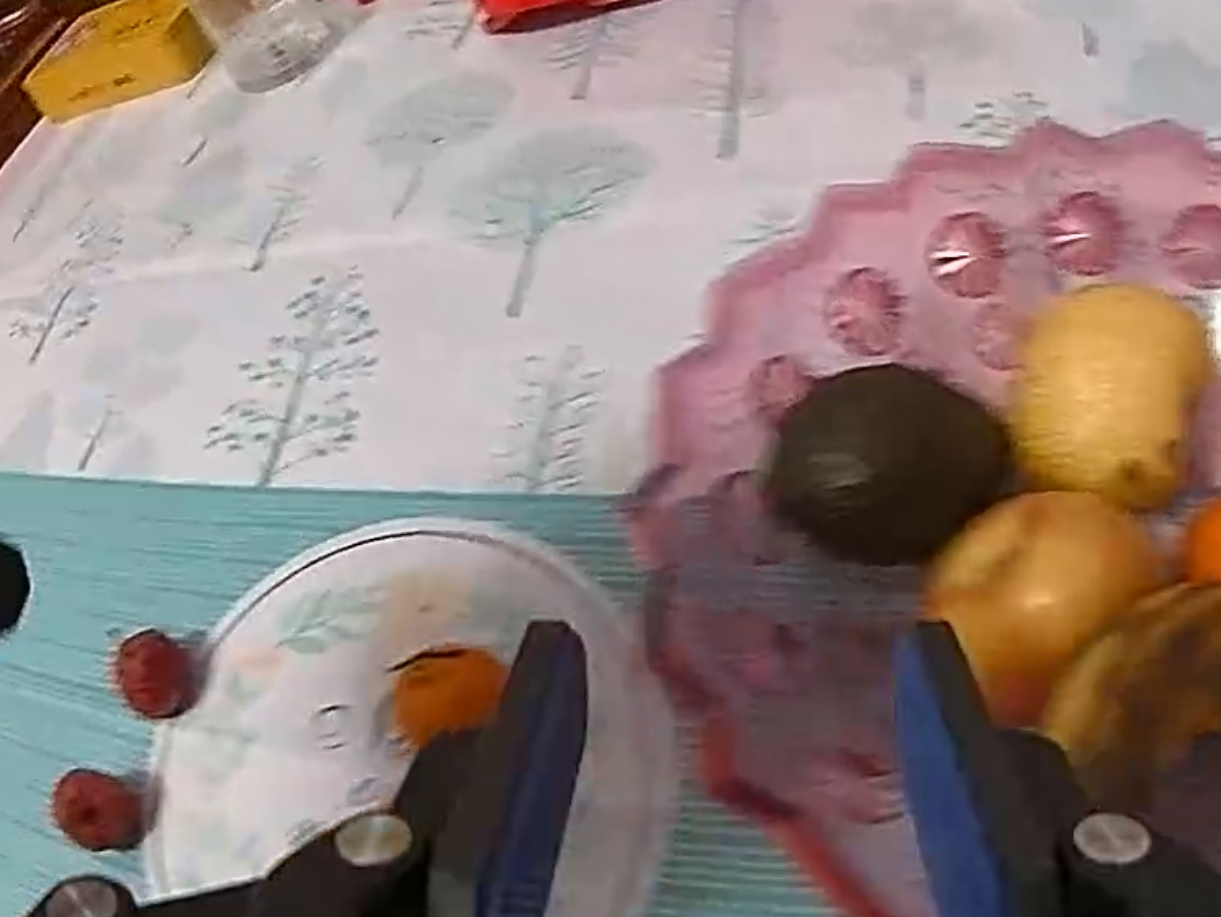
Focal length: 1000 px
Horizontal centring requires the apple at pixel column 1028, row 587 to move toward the left.
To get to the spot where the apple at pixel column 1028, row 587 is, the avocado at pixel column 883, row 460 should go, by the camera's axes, 32 mm to the right, 29 mm down and 28 mm back.
